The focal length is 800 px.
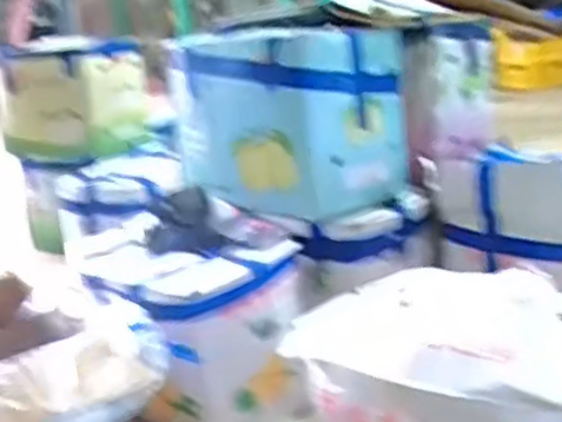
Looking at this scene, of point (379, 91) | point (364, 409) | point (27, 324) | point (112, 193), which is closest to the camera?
point (364, 409)

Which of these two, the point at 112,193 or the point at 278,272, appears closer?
the point at 278,272

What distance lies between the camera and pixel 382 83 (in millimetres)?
1566

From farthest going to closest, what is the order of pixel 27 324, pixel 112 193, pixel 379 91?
pixel 112 193, pixel 379 91, pixel 27 324

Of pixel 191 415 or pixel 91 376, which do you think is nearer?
pixel 91 376

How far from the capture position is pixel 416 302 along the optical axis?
43.07 inches

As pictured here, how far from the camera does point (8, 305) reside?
146.3 cm

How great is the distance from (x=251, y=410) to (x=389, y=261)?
404 millimetres

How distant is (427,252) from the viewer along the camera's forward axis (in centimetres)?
168.2

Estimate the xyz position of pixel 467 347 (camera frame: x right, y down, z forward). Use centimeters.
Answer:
(23.5, 17.2, 101.2)

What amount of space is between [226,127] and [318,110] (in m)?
0.22

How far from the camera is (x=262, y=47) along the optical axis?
1538 millimetres

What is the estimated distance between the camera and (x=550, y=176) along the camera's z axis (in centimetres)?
146.9

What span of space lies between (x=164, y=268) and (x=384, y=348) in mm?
503

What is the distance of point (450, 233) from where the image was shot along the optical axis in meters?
1.68

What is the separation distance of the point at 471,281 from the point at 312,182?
0.52 m

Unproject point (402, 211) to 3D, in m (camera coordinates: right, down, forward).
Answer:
(0.251, 0.001, 1.652)

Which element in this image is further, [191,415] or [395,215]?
[395,215]

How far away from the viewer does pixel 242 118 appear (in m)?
1.61

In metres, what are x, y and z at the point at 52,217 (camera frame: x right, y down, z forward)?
(-0.702, 0.020, 2.437)

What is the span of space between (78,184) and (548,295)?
1.50 meters

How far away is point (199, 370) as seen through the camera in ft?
4.60

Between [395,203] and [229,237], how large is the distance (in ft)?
1.15
